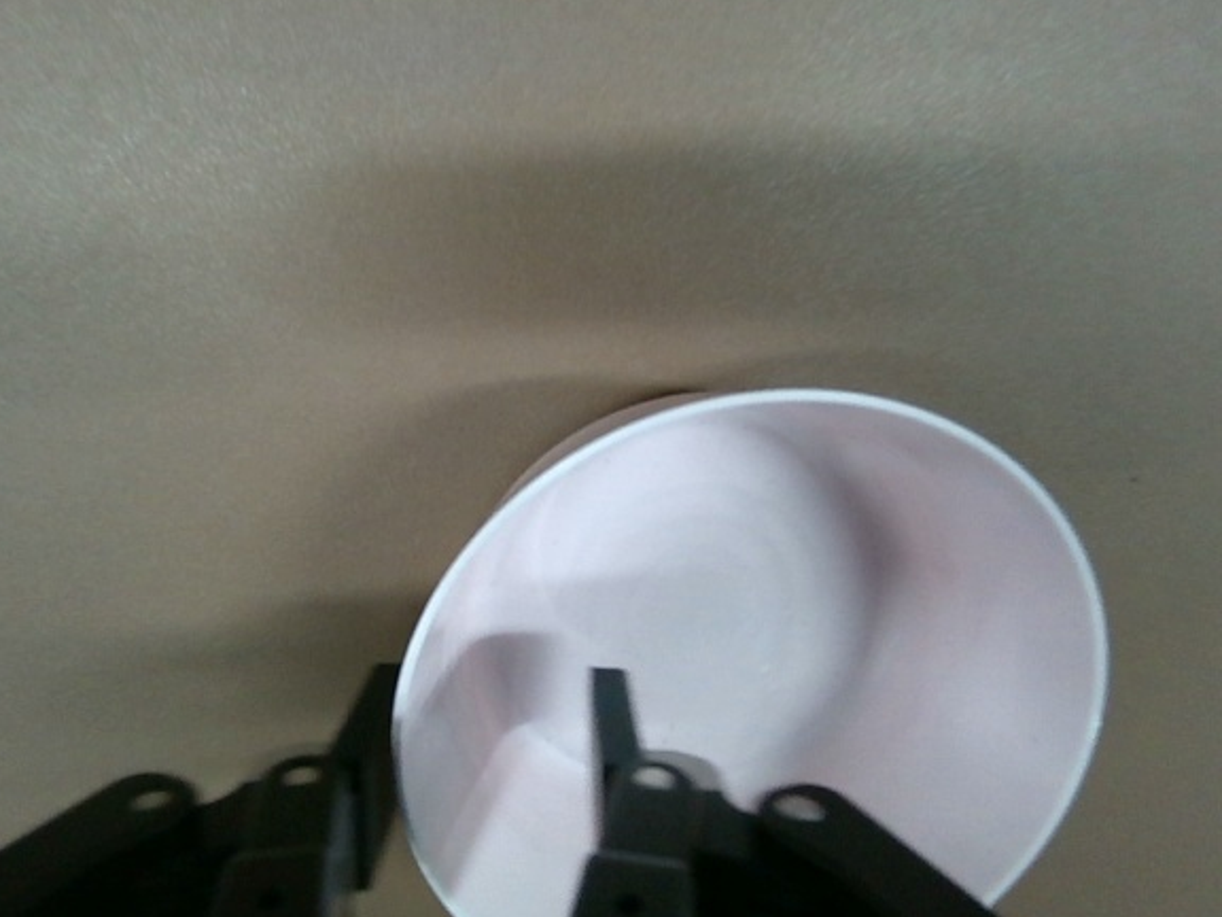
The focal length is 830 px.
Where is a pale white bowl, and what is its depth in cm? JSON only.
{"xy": [836, 595], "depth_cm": 16.4}
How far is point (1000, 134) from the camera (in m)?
0.154
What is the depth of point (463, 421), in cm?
15.9
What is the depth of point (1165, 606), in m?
0.188
